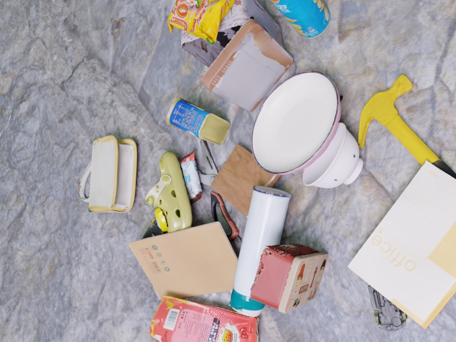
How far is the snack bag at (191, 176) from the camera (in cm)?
89.5
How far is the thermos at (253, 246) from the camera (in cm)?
78.9
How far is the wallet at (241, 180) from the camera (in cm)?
84.3
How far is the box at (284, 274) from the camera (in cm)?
72.2
